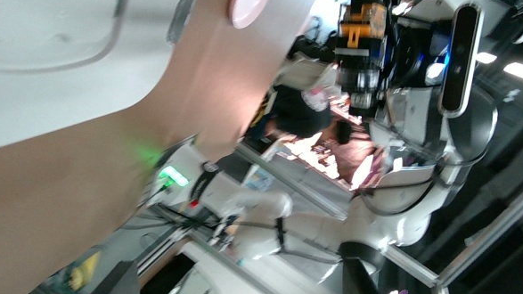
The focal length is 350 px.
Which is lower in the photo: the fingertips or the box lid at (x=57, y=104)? the fingertips
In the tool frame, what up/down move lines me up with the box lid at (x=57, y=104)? 7.6 cm up
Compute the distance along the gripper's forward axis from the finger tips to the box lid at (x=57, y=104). 15.2 cm
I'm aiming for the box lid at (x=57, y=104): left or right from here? left
